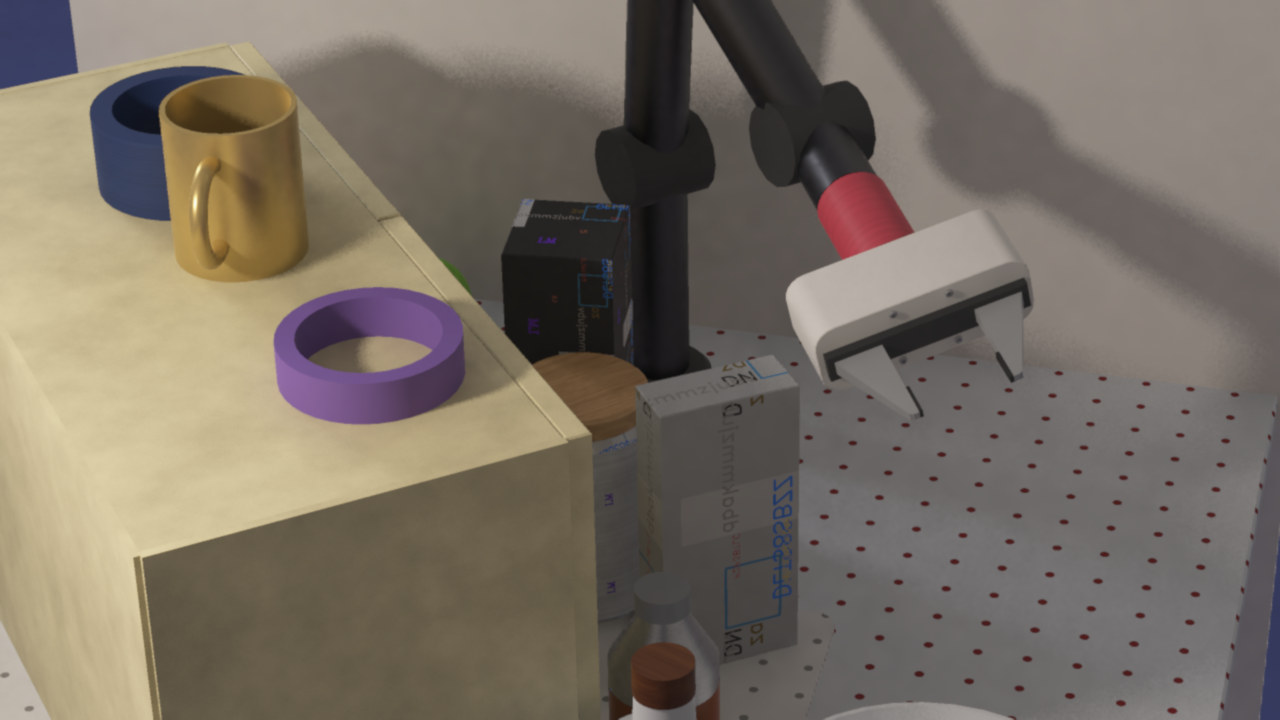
- The mug at pixel column 234, row 177 is how far from the camera in feet?
- 5.4 ft
- Does the spot at pixel column 303, row 73 appear deeper in the image than the spot at pixel column 163, row 450?
- yes
- What's the range from the camera to the box at pixel column 724, row 498 in feet?
- 5.8 ft
- Work out how far the spot at pixel column 940, row 191 is from the camera's viewpoint. (Unit: feet)
- 6.8 ft
- Depth to the spot at pixel column 137, row 259, please. (Unit: feet)
- 5.6 ft
- From this vantage point, how far off is the spot at pixel column 1031, row 512 in feet?
- 6.4 ft
- From the camera, how far is the spot at pixel column 1233, row 544 in feet?
- 6.3 ft
- Now find how far the mug at pixel column 234, row 177 is from the spot at pixel column 1233, row 544. (Unit: feet)
- 2.2 ft
